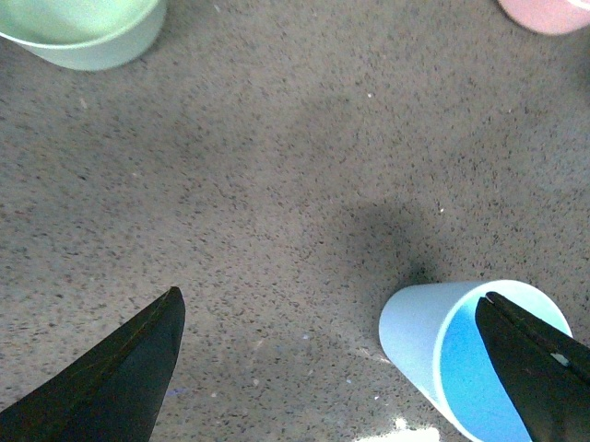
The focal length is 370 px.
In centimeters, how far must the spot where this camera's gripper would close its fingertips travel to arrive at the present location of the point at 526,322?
4.8

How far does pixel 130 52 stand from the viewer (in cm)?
22.5

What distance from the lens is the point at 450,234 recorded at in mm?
262

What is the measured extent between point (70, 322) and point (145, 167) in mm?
103

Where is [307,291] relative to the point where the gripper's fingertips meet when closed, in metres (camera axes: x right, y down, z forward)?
(0.000, 0.021, 0.139)

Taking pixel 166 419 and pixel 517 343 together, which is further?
pixel 166 419

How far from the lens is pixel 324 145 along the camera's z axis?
0.258 m

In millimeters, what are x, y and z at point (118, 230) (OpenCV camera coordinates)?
(-109, 3, 226)

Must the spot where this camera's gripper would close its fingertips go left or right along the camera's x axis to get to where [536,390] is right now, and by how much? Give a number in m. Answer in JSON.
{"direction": "right", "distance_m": 0.044}

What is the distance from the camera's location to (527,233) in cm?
27.2

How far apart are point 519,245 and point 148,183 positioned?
0.265 meters

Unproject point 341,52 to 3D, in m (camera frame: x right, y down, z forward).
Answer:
(0.035, -0.129, 0.272)

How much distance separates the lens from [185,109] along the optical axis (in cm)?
24.5

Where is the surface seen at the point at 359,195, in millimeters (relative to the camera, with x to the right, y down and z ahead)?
(45, -21, 256)

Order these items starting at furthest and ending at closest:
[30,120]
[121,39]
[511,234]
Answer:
[511,234]
[30,120]
[121,39]

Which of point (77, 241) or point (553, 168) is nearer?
point (77, 241)

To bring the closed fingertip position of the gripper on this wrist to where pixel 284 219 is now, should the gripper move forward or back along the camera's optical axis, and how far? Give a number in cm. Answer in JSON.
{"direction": "forward", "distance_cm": 14.3}

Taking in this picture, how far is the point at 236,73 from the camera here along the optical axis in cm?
25.5

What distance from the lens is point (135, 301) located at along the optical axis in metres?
0.222

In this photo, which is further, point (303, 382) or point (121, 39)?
point (303, 382)

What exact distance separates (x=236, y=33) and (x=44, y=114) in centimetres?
13.7

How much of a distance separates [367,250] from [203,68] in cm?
16.8

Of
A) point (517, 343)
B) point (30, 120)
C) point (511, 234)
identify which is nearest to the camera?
point (517, 343)

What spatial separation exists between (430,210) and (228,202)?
0.142 m

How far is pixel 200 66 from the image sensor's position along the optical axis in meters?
0.251

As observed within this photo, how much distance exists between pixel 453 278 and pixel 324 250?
3.73 inches

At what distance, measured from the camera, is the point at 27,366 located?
0.678 feet
